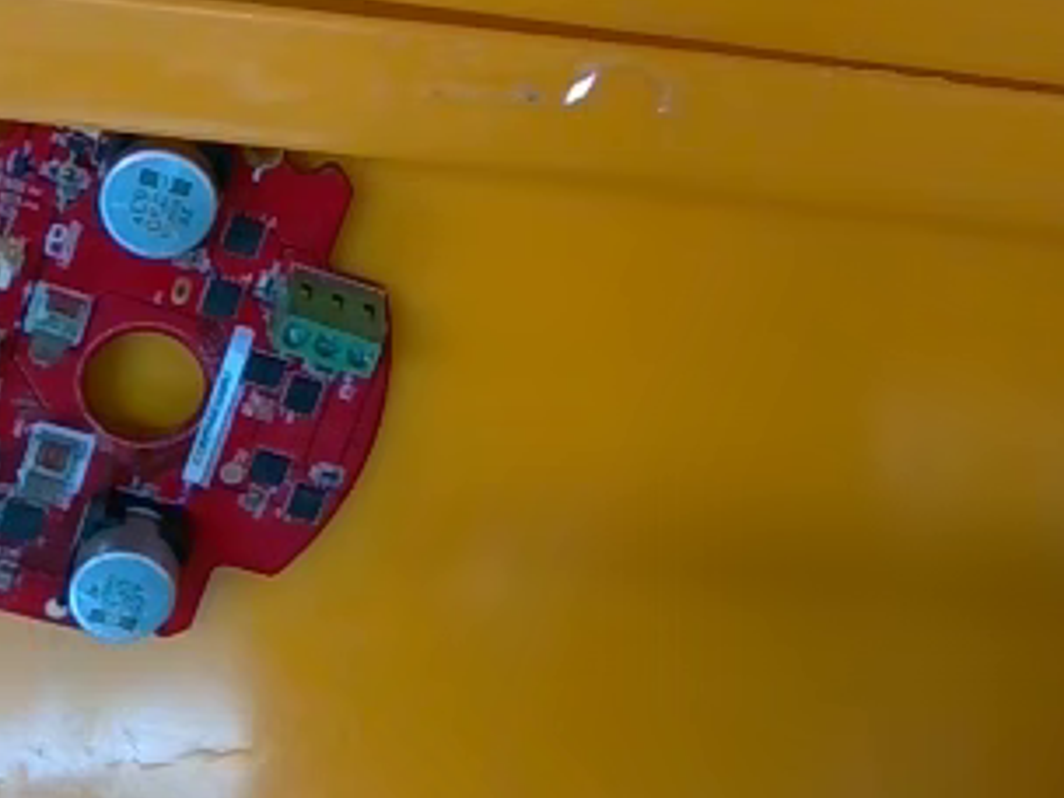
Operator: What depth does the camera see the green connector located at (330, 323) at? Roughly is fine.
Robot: 21 cm
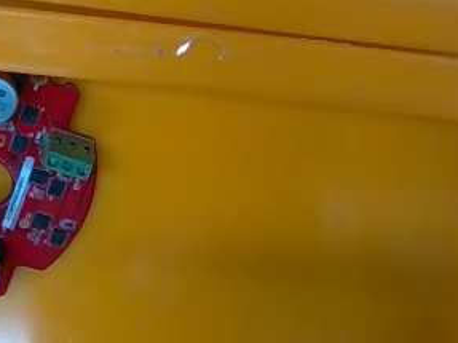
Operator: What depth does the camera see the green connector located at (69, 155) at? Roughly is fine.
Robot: 20 cm
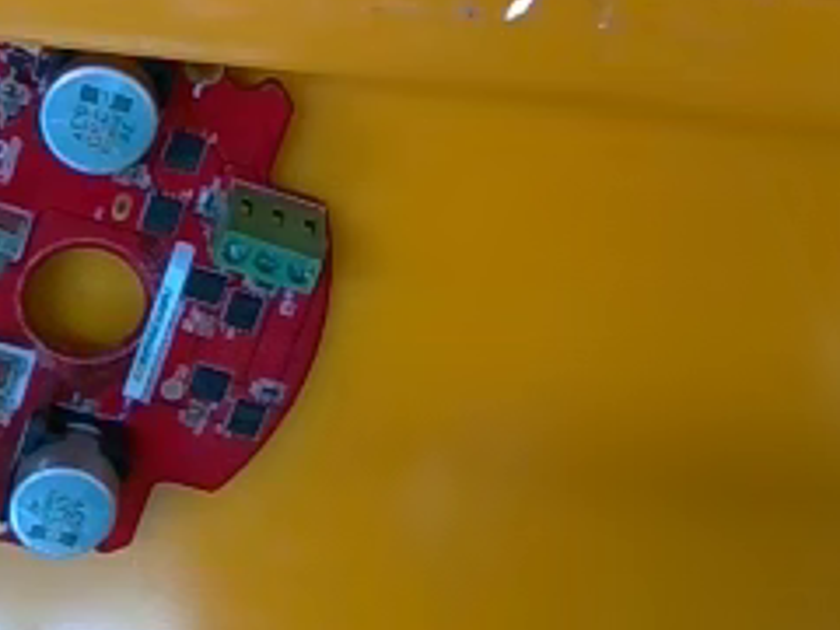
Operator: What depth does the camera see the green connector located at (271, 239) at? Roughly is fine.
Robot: 20 cm
